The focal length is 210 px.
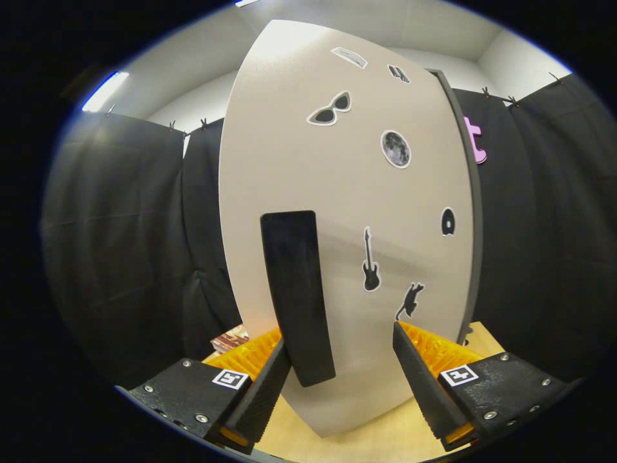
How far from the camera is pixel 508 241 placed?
597 millimetres

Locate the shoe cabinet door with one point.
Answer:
(315, 161)

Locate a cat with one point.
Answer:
[409, 301]

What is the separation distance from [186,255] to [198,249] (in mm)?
88

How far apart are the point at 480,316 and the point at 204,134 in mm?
1854

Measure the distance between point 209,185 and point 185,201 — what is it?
0.204m

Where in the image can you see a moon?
(396, 149)

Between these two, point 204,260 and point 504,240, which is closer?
point 504,240

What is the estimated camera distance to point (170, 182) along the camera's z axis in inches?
39.32

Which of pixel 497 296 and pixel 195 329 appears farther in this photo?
pixel 195 329

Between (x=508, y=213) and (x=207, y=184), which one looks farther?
(x=207, y=184)

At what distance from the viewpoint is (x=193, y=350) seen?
873 mm

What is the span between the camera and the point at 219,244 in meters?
0.987

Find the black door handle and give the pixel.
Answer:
(296, 295)

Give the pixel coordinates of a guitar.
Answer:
[371,280]

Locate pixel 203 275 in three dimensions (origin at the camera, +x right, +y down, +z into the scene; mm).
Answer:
(-576, 258, 1016)

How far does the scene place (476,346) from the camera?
1.572 ft

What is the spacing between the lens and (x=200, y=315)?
0.953m

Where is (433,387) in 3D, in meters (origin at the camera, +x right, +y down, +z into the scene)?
(0.048, 0.076, 0.052)

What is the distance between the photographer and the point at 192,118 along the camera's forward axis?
1093 mm

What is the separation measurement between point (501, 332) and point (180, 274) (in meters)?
1.716

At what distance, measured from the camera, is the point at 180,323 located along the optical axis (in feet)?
2.890
